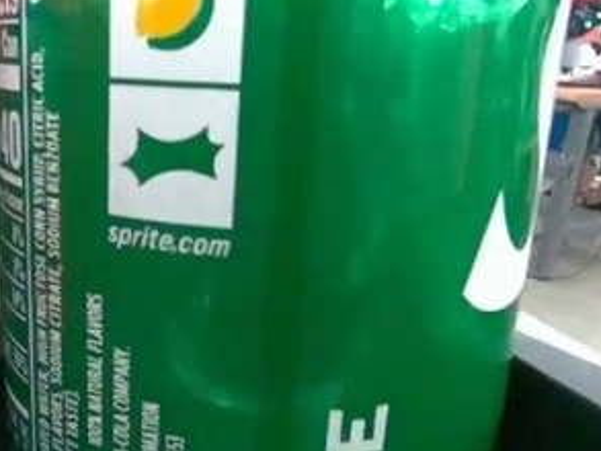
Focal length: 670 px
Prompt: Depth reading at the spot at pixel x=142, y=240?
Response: 6.1 cm

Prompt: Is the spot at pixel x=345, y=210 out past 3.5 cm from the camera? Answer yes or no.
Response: Yes

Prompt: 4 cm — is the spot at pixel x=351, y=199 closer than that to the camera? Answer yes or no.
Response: No

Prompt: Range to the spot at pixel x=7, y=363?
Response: 7.6 cm

